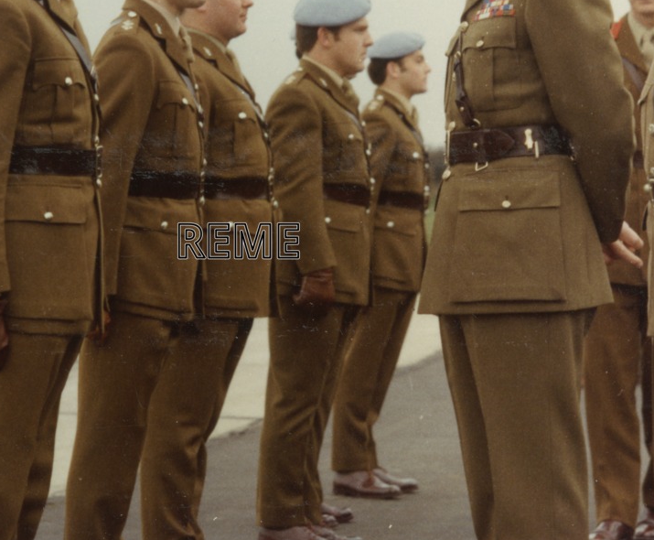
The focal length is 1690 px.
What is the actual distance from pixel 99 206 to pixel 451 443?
5502mm

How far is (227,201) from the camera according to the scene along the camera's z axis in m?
6.01

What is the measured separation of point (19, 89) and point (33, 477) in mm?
1063

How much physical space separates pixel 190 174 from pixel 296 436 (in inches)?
67.4

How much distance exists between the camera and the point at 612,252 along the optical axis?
459 cm

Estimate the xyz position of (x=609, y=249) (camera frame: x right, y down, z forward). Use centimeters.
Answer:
(75, -6, 457)

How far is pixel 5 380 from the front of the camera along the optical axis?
436 cm

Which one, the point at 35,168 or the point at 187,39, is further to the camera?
the point at 187,39

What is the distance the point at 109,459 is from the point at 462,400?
1238 millimetres

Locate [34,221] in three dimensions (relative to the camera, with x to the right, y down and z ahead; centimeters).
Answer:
(-76, -13, 438)

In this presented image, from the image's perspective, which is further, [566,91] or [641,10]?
[641,10]

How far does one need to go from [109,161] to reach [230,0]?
1.50 metres

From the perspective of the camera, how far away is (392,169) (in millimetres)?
8295

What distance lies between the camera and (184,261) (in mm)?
5359

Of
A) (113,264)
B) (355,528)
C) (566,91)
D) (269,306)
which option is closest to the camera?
(566,91)

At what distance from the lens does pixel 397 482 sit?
8.19 m

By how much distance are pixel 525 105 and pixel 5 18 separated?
4.44ft

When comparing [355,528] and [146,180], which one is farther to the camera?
[355,528]

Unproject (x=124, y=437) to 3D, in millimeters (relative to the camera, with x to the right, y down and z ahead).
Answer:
(-625, 516, 5210)

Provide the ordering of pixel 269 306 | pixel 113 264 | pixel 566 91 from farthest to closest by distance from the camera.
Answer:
pixel 269 306 > pixel 113 264 > pixel 566 91

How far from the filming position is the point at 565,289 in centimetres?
429

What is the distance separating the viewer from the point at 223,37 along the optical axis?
6443 millimetres

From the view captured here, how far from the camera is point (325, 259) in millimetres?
6673
